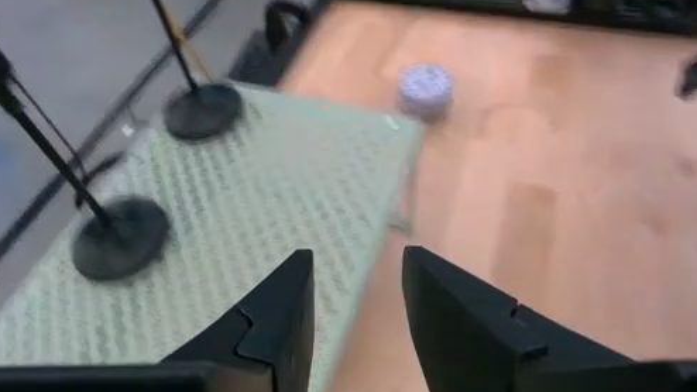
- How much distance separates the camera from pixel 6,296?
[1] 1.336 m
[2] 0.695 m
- 1
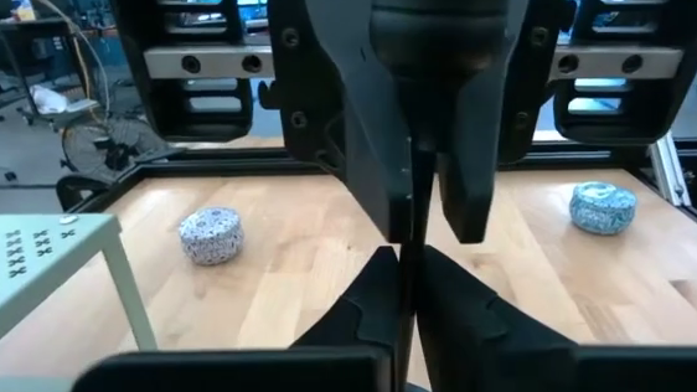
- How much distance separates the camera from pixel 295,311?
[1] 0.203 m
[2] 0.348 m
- 2
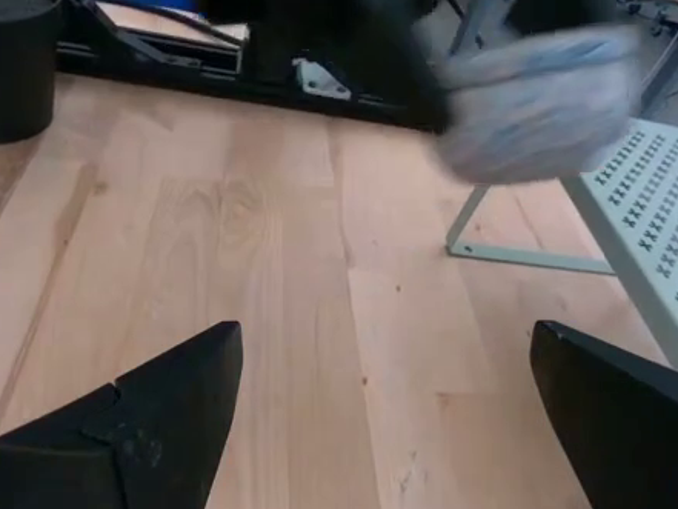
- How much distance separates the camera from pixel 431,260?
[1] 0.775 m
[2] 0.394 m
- 2
